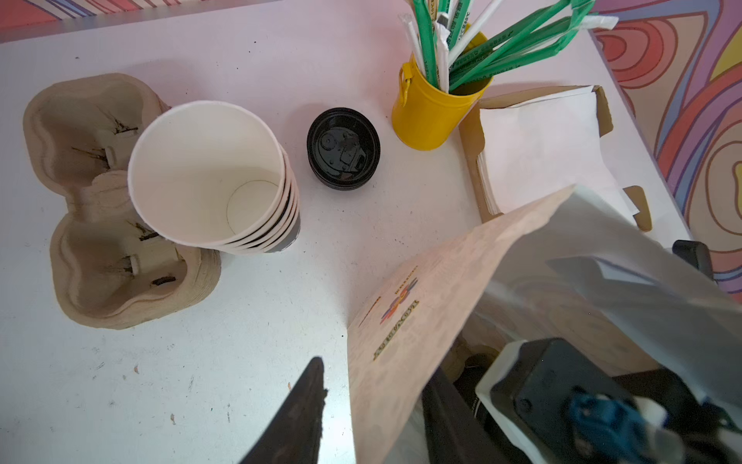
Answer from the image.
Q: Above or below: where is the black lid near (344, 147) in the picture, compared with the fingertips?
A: Above.
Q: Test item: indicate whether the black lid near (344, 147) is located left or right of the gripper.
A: Left.
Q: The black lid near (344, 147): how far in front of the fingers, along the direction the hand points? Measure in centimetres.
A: About 28.0 centimetres.
